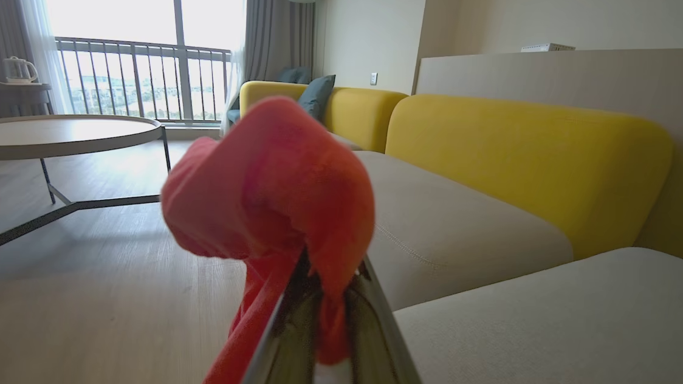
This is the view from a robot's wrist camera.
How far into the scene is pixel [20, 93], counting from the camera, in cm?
219.4
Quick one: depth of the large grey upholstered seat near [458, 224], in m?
0.773
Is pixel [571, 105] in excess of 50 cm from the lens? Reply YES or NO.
YES
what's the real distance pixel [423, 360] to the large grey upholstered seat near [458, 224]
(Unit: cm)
46.6
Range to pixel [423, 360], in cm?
36.8
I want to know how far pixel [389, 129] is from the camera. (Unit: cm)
168.7
